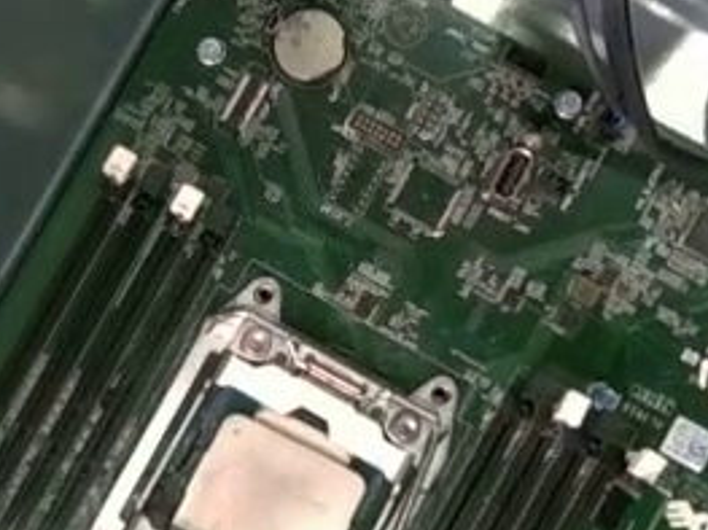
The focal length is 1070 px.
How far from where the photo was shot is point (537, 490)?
295 mm

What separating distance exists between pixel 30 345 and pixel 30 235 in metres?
0.030

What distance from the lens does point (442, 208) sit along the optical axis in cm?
29.9

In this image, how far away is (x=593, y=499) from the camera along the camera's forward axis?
0.292m

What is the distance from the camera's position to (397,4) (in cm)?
29.9

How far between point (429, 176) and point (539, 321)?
0.050 m

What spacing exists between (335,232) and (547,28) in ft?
0.289

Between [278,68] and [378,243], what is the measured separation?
0.056m

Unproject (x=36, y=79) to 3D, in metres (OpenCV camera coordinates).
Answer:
(-0.070, -0.041, 0.232)

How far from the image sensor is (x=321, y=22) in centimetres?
29.2

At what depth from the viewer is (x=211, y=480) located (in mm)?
288

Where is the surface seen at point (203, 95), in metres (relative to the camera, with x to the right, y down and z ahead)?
(-0.042, -0.048, 0.296)

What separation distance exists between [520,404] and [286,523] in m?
0.070

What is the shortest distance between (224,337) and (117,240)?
40 mm

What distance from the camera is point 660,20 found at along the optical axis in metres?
0.316

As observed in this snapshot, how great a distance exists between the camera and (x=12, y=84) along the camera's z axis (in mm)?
219

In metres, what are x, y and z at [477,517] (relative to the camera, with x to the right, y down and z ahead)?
(0.033, 0.068, 0.297)

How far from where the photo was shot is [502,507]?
0.295 metres
